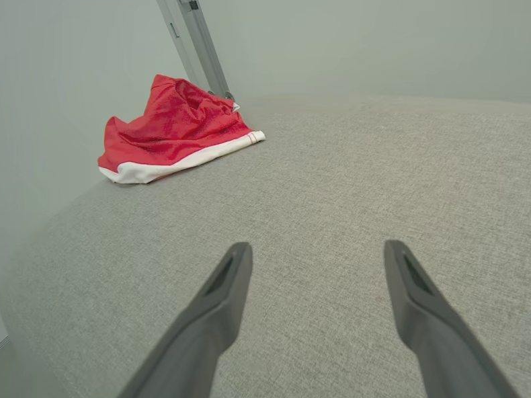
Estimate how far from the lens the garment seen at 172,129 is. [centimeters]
41.8 cm, roughly.
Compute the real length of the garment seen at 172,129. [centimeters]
About 18.9 cm.
